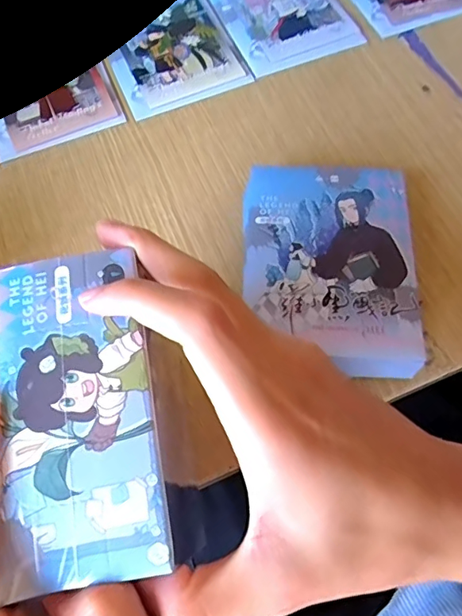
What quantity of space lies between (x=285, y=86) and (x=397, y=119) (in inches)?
3.81

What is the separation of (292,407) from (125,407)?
2.24 inches

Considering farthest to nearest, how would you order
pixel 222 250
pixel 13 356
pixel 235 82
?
1. pixel 235 82
2. pixel 222 250
3. pixel 13 356

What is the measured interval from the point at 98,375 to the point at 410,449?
0.115 meters

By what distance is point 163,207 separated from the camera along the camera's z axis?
38.0 centimetres

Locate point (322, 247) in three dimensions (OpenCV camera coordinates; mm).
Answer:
(60, -40, 329)

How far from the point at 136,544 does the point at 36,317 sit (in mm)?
85

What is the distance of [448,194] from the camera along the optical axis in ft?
1.242

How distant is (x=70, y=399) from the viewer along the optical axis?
0.565 feet

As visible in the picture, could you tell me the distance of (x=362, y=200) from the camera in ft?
1.130

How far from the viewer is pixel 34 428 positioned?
6.63 inches

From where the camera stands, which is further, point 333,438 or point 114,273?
point 114,273

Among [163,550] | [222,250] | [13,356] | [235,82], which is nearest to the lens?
[163,550]

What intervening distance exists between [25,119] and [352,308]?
1.013 ft

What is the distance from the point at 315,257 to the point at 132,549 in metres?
0.218

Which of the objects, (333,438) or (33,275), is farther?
(33,275)

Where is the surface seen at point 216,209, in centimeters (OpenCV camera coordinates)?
(-1.1, -7.5, 37.9)

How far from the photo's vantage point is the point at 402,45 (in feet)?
1.421

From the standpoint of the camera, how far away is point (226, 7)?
0.455m

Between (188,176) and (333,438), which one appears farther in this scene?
(188,176)

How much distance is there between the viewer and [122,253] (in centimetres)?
19.5

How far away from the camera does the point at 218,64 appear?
0.427 metres

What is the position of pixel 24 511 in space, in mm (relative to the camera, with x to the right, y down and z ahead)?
(-65, 64, 160)
